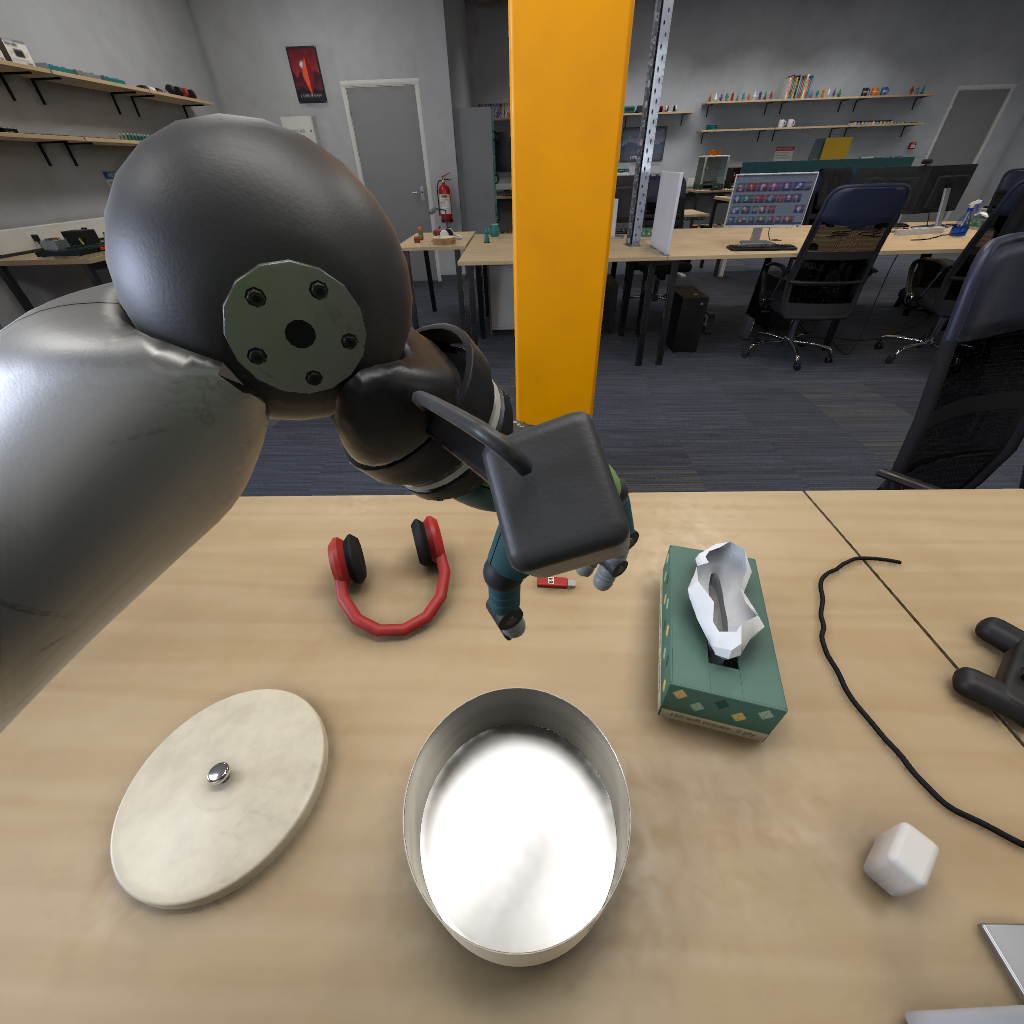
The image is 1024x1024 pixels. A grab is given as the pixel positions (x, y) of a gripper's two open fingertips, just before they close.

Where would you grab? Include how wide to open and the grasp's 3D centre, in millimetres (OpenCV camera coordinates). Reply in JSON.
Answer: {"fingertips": [[863, 834], [928, 887]], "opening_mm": 49, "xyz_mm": [343, 312, 381]}

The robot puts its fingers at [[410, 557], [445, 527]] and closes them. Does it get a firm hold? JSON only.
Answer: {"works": true}

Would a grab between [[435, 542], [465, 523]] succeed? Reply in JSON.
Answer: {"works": false, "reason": "finger_hits_object"}

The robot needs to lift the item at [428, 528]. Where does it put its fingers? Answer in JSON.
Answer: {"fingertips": [[320, 574], [373, 558]]}

